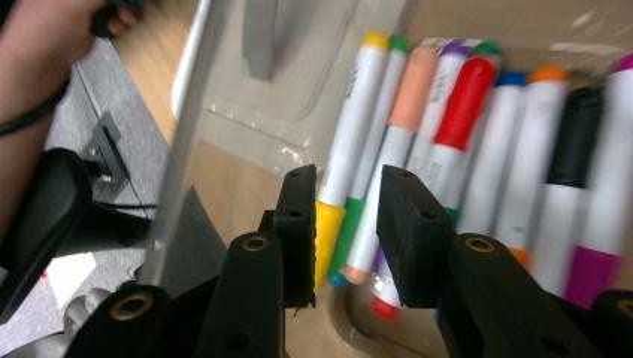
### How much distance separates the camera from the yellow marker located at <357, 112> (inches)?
The yellow marker located at <357, 112> sits about 6.9 in away.

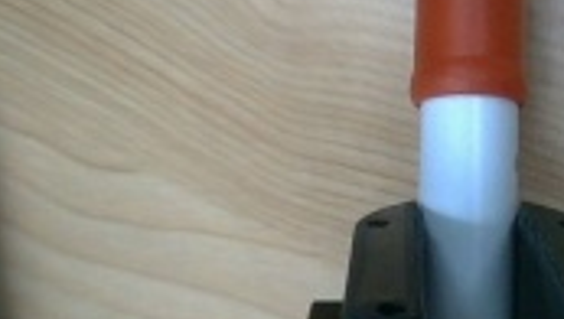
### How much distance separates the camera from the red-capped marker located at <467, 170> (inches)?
The red-capped marker located at <467, 170> sits about 3.5 in away.

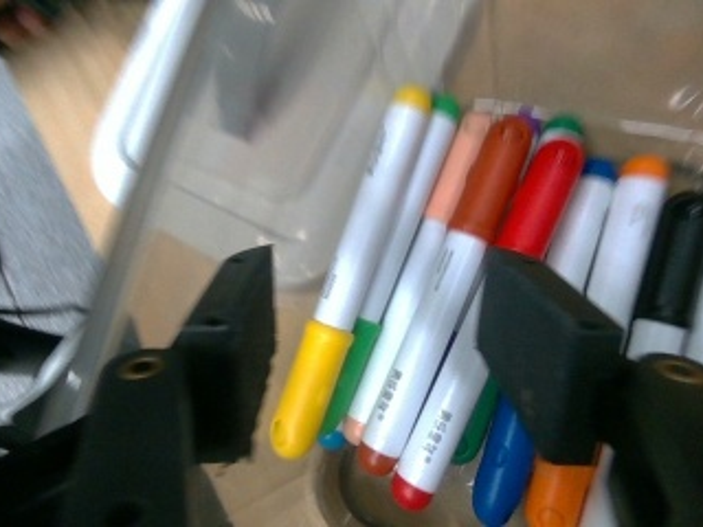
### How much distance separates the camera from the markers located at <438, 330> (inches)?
The markers located at <438, 330> sits about 6.7 in away.

